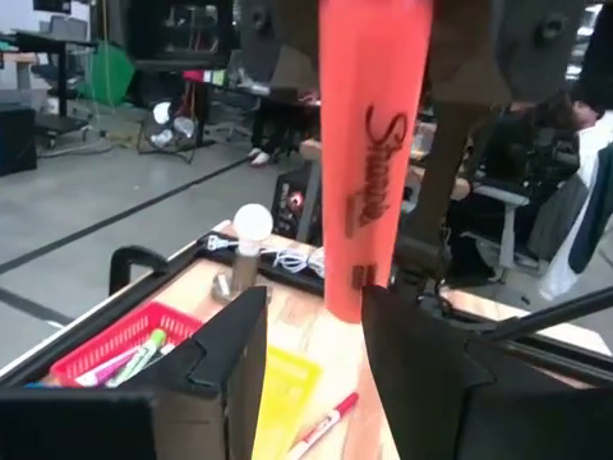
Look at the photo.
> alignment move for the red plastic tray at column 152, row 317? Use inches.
Shift 6.7 inches left and 8.5 inches down.
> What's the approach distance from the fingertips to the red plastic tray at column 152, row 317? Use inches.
Approximately 13.7 inches.
